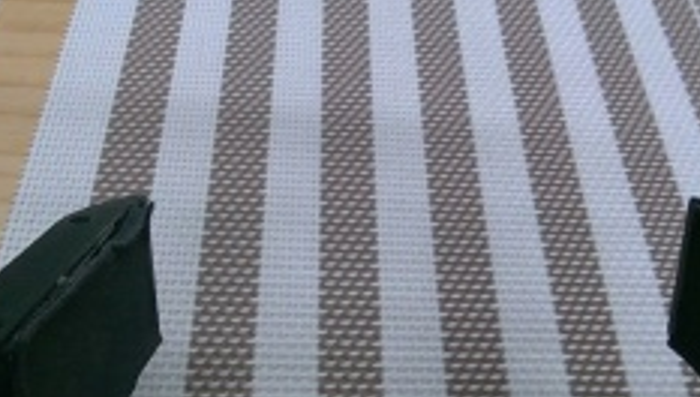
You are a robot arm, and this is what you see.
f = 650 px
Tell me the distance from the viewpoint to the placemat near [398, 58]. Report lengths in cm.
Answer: 15.7
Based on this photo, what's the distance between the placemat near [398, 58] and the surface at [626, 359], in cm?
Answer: 8.3
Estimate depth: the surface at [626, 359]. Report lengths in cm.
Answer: 12.1
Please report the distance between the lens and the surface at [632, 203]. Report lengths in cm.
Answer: 14.0
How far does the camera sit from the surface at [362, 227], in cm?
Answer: 13.1
